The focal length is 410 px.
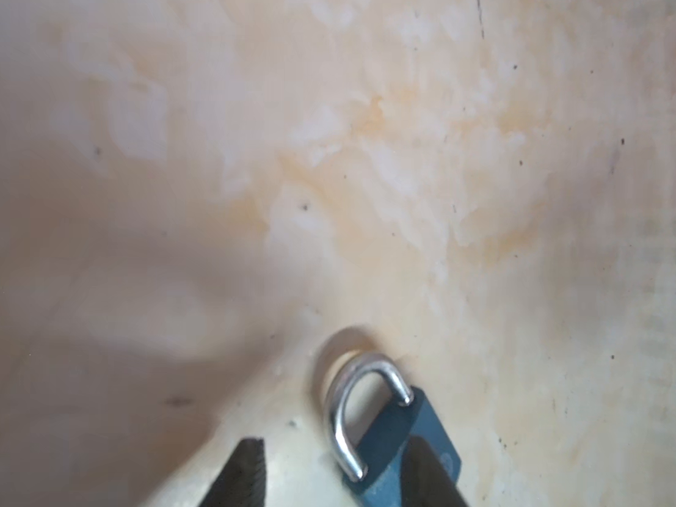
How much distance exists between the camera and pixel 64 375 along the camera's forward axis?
0.09 metres

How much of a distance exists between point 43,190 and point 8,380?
0.04m

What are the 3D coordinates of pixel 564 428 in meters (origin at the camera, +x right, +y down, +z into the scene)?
(0.123, 0.088, 0.231)

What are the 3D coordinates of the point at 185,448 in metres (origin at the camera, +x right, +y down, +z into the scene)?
(-0.037, 0.044, 0.102)

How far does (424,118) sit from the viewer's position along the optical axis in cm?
15.3

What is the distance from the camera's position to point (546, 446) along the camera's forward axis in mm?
219

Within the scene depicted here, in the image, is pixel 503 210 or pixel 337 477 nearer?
pixel 337 477

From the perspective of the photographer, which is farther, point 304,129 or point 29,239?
point 304,129

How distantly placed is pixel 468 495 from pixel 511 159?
0.14 meters

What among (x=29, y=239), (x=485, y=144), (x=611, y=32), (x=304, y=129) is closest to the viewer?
(x=29, y=239)

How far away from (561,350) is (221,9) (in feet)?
0.73

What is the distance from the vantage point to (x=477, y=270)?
176 mm

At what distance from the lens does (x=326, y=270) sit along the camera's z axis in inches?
5.00

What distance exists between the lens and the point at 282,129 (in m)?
0.12

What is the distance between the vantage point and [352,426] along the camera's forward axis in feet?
0.44

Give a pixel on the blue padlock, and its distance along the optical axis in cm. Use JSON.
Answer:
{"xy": [428, 417], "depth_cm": 13.9}

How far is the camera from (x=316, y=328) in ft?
0.41

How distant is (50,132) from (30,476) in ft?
0.21
